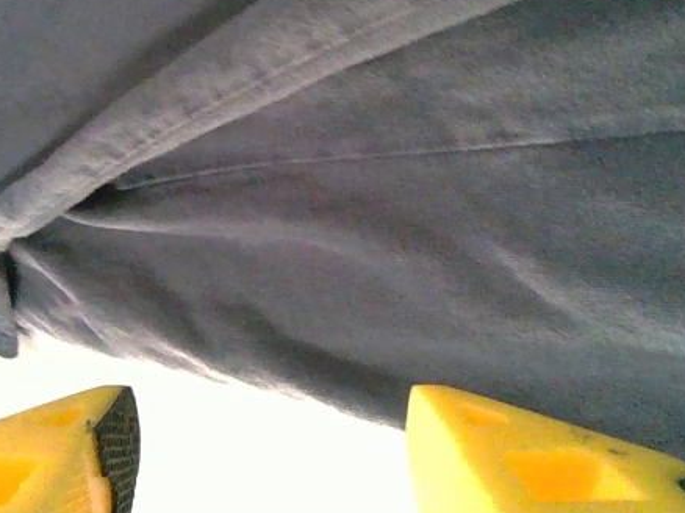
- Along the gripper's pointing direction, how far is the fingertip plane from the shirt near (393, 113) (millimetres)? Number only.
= 92
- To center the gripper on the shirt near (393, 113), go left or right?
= right
